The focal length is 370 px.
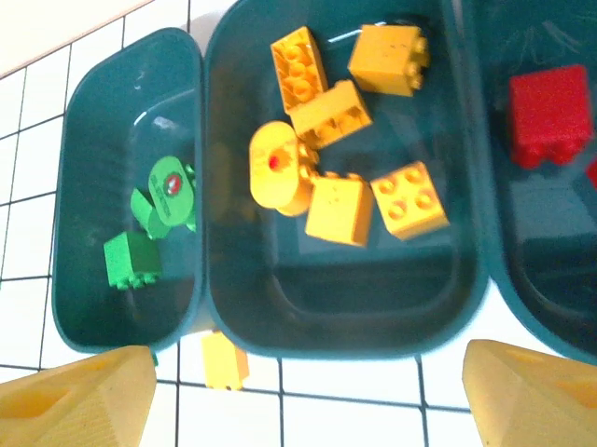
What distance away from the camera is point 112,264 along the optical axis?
318 mm

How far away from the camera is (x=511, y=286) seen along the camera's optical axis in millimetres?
152

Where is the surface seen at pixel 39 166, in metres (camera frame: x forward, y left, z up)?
(0.458, 0.325, 0.077)

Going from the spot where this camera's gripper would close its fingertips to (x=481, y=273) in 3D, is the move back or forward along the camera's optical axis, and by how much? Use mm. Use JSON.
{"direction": "forward", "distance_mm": 70}

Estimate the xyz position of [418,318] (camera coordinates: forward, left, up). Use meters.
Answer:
(0.227, -0.074, -0.057)

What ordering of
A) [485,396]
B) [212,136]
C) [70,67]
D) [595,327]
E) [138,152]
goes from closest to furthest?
[485,396] < [595,327] < [212,136] < [138,152] < [70,67]

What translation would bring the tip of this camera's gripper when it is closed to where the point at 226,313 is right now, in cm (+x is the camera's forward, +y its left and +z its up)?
(13.4, 4.6, -1.9)

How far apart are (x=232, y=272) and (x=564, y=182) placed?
0.677ft

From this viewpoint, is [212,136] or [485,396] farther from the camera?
[212,136]

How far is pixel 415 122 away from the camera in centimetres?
25.0

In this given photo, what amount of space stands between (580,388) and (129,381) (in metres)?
0.09

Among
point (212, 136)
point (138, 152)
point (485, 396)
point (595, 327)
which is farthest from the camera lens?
point (138, 152)

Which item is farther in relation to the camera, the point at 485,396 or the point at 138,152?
the point at 138,152

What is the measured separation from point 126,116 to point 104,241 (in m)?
0.13

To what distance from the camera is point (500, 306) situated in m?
0.21

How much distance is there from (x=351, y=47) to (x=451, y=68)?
0.373 ft

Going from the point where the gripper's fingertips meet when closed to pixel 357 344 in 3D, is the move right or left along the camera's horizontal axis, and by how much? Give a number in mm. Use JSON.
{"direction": "right", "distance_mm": 30}

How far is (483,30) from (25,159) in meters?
0.53

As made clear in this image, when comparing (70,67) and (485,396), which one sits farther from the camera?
(70,67)

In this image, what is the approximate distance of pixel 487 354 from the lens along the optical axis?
0.08m

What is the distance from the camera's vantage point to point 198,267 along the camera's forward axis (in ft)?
0.75

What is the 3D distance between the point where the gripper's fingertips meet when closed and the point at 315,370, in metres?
0.18

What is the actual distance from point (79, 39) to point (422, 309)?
515mm

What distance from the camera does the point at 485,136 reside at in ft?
0.55

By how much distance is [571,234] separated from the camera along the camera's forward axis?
20.0 cm

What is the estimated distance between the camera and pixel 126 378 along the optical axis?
0.08 metres

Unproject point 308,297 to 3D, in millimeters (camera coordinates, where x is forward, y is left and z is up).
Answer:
(265, -7, -50)
